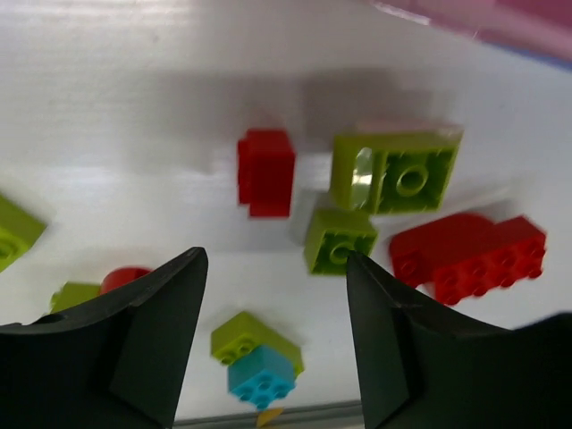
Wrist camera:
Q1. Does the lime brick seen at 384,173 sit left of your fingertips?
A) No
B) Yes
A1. A

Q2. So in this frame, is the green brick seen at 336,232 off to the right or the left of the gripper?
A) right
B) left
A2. A

